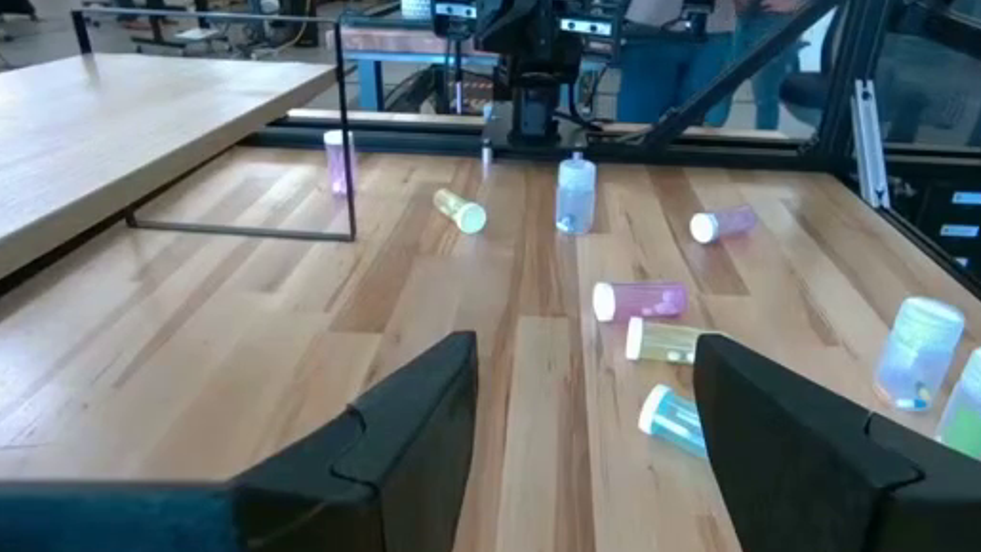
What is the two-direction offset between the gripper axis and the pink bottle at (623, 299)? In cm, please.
Go 4.5 centimetres to the right and 11.7 centimetres down.

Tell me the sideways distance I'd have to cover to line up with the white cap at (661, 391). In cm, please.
Just about 5.3 centimetres to the right.

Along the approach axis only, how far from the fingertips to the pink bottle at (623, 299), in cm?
I'd say 29.2 centimetres.

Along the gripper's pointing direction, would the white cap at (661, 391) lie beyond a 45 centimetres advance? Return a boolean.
false

